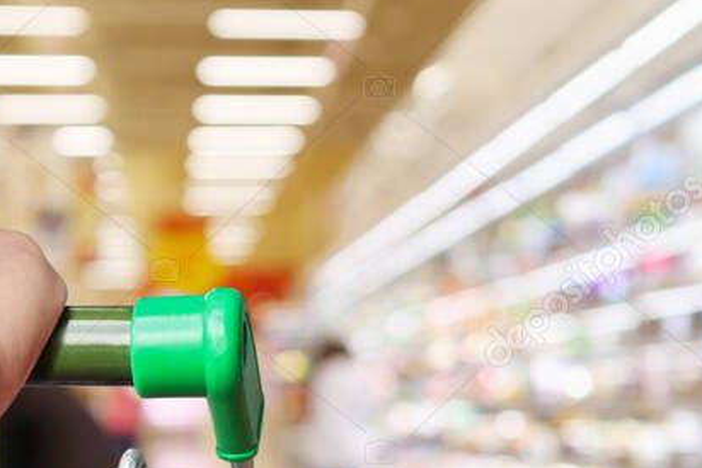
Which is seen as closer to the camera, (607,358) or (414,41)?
(607,358)

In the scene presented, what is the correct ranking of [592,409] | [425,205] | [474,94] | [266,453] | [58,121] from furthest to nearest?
[266,453] → [58,121] → [425,205] → [474,94] → [592,409]

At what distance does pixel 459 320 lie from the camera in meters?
9.76

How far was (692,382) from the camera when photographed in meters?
5.34

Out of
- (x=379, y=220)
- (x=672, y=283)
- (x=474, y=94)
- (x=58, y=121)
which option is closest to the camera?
(x=672, y=283)

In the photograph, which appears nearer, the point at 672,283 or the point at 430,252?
the point at 672,283

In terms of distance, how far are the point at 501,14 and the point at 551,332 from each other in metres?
1.55

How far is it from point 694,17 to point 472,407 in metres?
5.18

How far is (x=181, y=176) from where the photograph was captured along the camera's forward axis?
1907 cm

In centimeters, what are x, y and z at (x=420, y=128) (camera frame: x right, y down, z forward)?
(44, -67, 971)

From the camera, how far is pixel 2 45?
38.2ft

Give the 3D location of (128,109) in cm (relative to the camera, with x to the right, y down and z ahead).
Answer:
(-209, -116, 1483)

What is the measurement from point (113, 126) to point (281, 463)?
6.86m

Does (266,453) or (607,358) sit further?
(266,453)

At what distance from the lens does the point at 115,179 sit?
62.9ft

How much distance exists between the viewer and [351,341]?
14693 millimetres

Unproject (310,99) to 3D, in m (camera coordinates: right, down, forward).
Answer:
(-0.32, -1.10, 12.74)

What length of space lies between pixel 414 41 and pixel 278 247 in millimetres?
15788

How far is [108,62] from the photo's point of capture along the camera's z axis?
1315 cm

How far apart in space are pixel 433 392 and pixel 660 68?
19.8 ft

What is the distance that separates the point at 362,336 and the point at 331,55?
3768 millimetres

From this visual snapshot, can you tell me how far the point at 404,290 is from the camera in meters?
12.0

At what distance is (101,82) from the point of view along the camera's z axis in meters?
13.4
